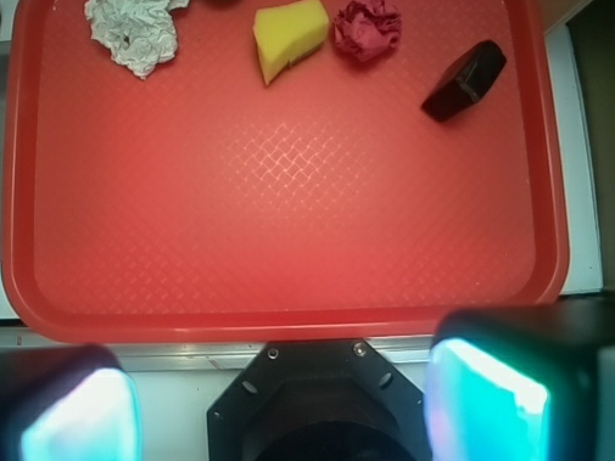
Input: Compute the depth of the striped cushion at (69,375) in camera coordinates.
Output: not in view
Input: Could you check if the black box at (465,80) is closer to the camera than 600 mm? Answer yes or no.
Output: yes
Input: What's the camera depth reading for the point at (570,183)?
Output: 321 mm
